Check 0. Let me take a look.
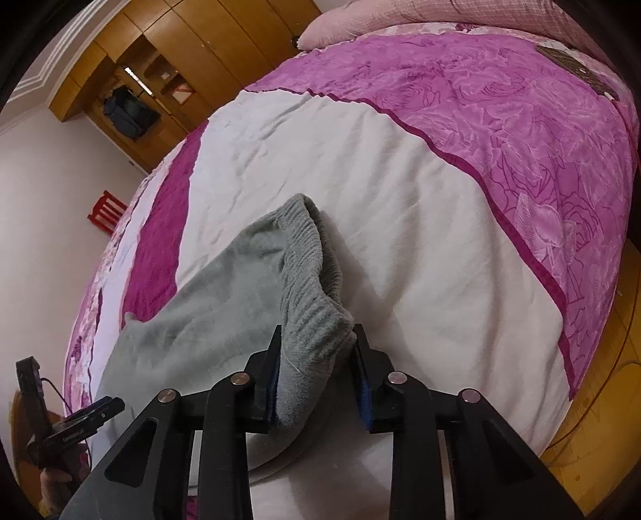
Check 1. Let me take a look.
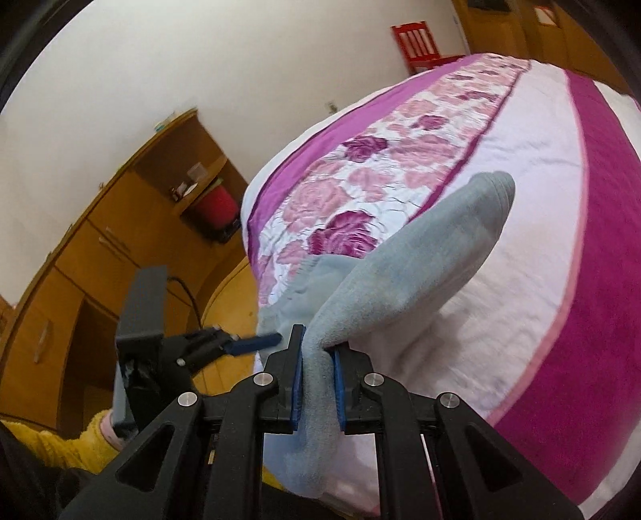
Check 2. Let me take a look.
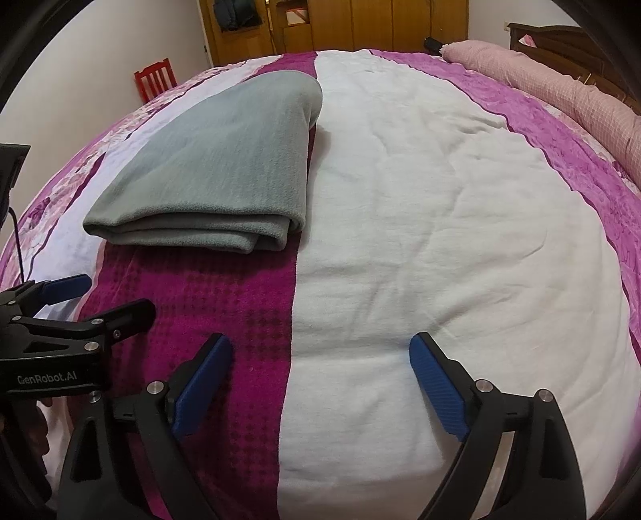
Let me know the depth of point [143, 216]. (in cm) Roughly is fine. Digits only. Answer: 12
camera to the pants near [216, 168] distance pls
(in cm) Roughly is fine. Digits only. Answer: 13
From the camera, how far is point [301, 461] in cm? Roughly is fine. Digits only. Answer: 7
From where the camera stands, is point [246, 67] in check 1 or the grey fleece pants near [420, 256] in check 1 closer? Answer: grey fleece pants near [420, 256] in check 1
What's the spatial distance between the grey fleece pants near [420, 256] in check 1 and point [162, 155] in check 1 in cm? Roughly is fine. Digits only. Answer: 128
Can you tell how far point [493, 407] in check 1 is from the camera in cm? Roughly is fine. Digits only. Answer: 15
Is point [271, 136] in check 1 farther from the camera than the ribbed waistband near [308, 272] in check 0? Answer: yep
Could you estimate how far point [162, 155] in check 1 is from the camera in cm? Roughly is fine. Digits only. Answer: 93
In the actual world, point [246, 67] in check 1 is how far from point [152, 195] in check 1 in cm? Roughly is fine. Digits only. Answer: 98
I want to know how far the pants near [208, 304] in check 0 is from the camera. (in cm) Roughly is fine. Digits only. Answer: 18
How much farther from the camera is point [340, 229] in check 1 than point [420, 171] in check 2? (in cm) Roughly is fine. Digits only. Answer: 19
